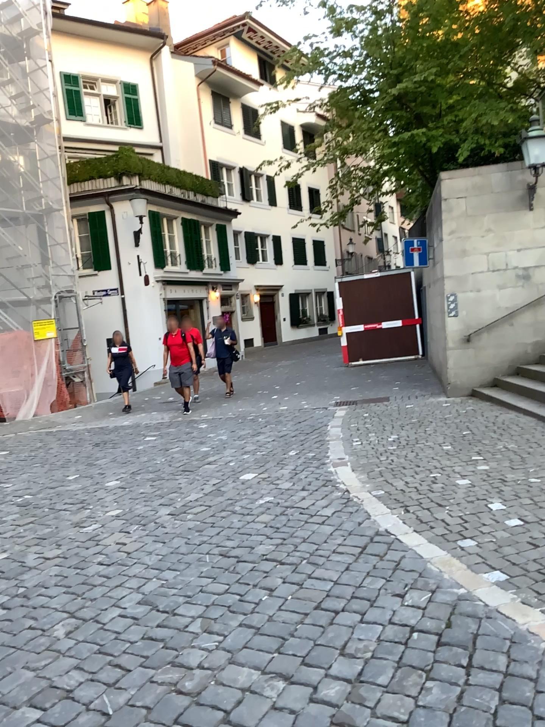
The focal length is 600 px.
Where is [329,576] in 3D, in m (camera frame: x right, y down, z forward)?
(0.32, 1.21, 3.30)

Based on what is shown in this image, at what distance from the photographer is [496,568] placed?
10.5 feet

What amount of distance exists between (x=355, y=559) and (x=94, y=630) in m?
1.47

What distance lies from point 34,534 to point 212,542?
142 centimetres

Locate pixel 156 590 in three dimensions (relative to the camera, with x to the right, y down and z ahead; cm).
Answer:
(-63, 128, 329)

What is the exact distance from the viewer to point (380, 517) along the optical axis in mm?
4188

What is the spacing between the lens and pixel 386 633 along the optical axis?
2652mm

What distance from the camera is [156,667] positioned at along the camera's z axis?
8.36 feet

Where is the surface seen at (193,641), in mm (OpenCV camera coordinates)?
(-353, 1293, 2727)

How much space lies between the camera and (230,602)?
10.1 ft

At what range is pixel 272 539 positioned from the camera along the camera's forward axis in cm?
394

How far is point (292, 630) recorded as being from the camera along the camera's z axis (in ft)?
9.01

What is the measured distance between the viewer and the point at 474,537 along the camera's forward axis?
364 centimetres

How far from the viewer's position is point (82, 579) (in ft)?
11.6
